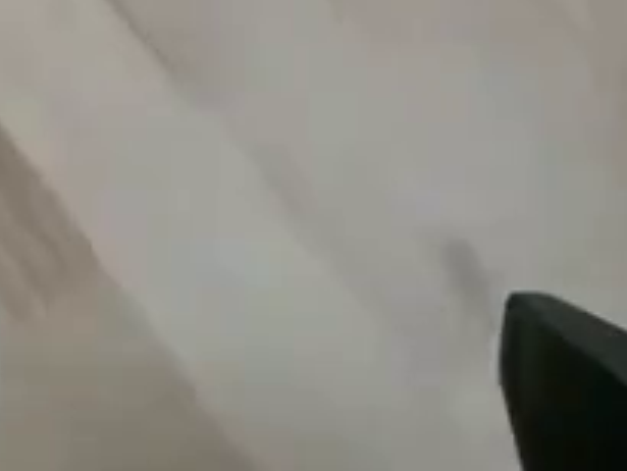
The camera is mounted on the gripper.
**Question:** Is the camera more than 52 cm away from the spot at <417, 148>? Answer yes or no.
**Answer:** no

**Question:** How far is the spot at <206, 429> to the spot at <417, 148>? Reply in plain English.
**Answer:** approx 9.0 cm

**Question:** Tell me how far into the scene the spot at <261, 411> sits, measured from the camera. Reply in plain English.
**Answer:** Roughly 24.8 cm.

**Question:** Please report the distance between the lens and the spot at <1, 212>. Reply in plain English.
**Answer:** It's about 25.4 cm away.

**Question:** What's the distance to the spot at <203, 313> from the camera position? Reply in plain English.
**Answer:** 25.2 cm.

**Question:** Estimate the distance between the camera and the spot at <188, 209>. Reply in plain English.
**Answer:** About 25.7 cm.

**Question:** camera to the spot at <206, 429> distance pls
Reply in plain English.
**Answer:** Depth: 24.6 cm.

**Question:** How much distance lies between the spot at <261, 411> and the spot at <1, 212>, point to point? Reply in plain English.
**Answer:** roughly 8.5 cm

